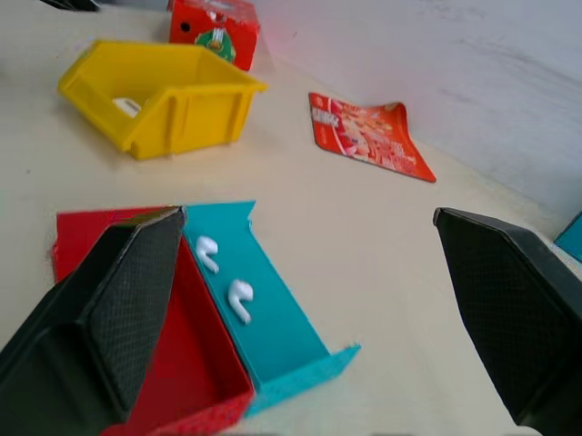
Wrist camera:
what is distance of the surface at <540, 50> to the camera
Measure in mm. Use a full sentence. Seen from the camera, the surface at <540, 50> lies at a depth of 590 millimetres.
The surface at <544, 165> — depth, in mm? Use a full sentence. The estimated depth of the surface at <544, 165> from the camera is 635 millimetres.
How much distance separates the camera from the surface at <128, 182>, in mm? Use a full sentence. The distance between the lens and the surface at <128, 182> is 331 millimetres.
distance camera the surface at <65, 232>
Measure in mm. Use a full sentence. The depth at the surface at <65, 232> is 234 millimetres.
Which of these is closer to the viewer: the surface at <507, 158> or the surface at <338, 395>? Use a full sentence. Of the surface at <507, 158> and the surface at <338, 395>, the camera is closer to the surface at <338, 395>.
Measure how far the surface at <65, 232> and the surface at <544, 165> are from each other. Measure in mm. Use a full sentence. The distance of the surface at <65, 232> from the surface at <544, 165> is about 737 millimetres.
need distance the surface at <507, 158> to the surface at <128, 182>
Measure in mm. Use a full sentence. A straight line from the surface at <507, 158> to the surface at <128, 182> would be 657 millimetres long.
